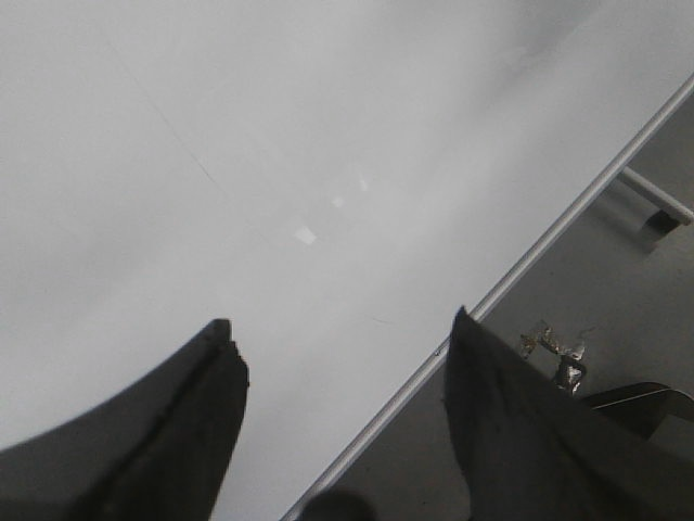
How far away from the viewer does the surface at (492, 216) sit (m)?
0.387 m
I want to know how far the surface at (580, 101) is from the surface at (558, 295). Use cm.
72.2 cm
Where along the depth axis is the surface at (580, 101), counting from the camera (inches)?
15.2 in
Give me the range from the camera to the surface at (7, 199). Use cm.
22.3 cm
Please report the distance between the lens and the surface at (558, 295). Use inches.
40.7 in
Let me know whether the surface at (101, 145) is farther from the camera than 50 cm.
no
